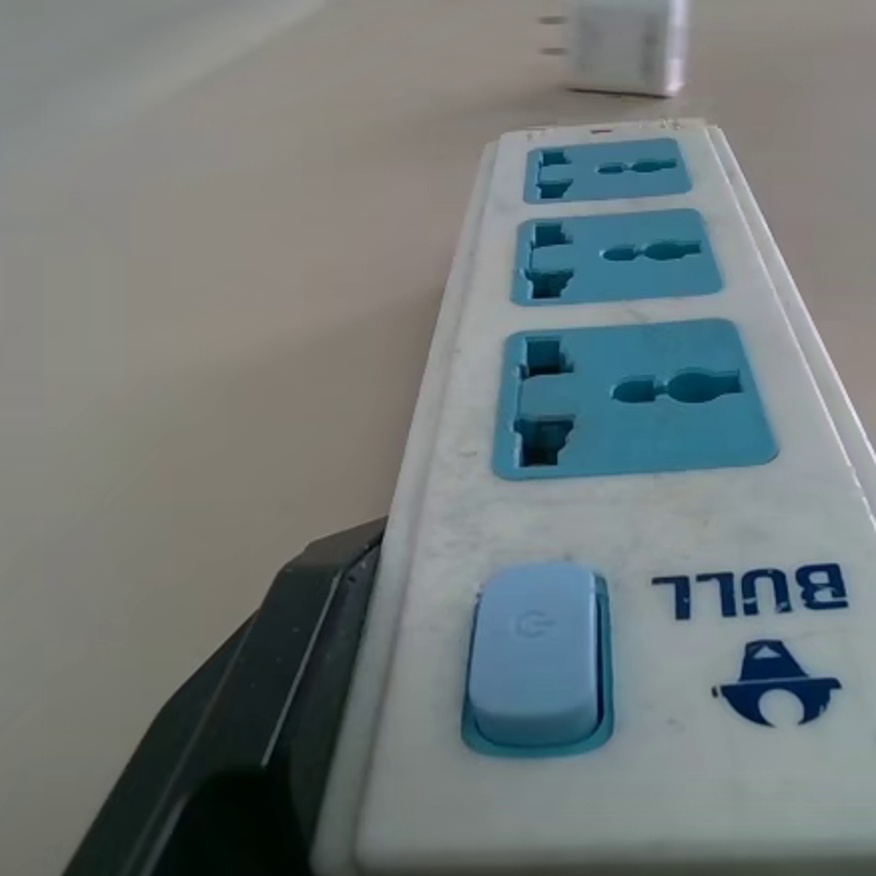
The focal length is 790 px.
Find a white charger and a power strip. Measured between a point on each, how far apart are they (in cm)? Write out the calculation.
White charger: at (628, 41), depth ~ 29.2 cm
Power strip: at (628, 383), depth ~ 10.4 cm
Difference in the image plane ~ 15.3 cm
Depth difference = 29.2 - 10.4 = 18.8 cm
Total distance = sqrt(difference in the image plane**2 + depth difference**2) = sqrt(15.3**2 + 18.8**2) = 24.2 cm
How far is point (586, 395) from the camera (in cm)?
10.1
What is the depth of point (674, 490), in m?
0.086
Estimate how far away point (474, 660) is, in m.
0.068
